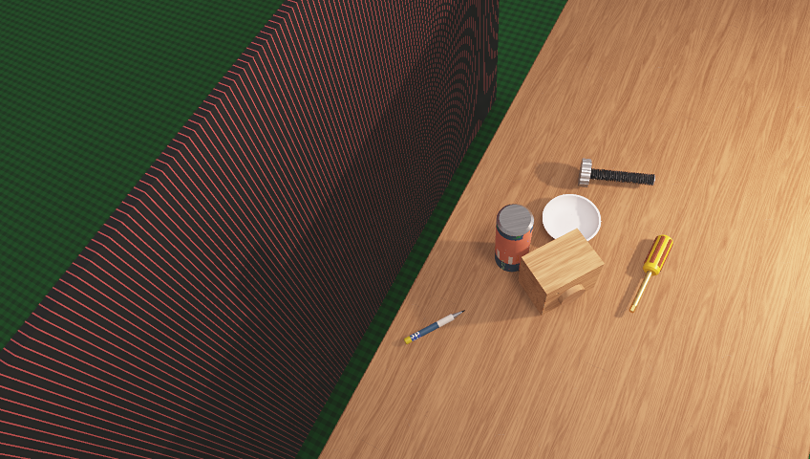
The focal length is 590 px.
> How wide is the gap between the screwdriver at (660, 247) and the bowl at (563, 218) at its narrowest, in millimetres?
82 mm
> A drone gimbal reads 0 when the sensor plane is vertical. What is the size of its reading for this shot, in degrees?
61 degrees
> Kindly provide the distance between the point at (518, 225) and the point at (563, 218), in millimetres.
174 mm
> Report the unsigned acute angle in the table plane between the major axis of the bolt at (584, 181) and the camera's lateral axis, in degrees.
12 degrees
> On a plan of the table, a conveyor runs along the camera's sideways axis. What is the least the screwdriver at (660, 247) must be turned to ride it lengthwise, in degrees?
58 degrees
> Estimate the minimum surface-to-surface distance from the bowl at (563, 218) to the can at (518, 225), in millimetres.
41 mm
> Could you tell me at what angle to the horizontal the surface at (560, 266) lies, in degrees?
0 degrees
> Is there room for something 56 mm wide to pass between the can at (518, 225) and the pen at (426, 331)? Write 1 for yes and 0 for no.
1
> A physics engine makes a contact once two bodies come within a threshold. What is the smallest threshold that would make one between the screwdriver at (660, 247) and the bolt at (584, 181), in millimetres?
89 mm
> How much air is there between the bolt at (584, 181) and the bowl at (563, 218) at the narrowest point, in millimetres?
20 mm
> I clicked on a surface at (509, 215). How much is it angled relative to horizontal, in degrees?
0 degrees
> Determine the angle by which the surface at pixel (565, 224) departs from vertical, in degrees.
90 degrees
